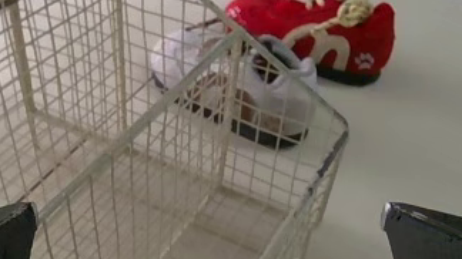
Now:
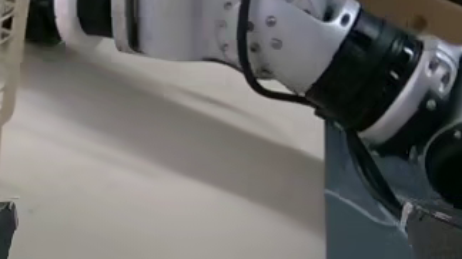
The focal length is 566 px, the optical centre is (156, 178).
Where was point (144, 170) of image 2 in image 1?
out of view
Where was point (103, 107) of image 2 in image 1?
hidden
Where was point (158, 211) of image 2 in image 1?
out of view
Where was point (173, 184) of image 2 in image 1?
out of view
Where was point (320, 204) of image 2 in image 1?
out of view
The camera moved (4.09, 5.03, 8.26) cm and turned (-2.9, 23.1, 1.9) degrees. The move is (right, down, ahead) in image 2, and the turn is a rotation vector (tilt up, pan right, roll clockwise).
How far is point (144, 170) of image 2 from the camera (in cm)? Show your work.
In image 1: out of view, so can't triangulate
Depth by eye ≈ 30.5 cm
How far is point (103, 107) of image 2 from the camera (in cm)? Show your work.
In image 1: hidden, so can't triangulate
Depth by eye ≈ 33.4 cm
